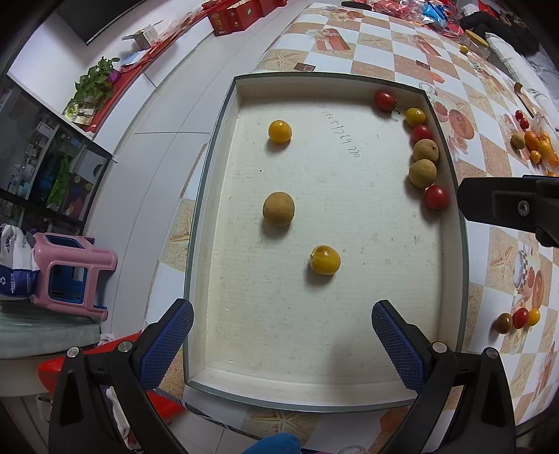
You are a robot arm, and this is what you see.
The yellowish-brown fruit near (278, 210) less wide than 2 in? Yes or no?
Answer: yes
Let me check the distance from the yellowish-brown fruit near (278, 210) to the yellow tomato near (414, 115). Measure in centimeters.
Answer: ~17 cm
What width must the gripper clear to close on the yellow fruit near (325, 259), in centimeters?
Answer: Around 2 cm across.
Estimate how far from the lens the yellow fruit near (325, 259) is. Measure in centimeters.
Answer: About 14 cm from the camera.
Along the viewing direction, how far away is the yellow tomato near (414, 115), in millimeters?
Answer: I'd estimate 162 mm.
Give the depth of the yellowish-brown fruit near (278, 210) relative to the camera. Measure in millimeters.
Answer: About 151 mm from the camera.
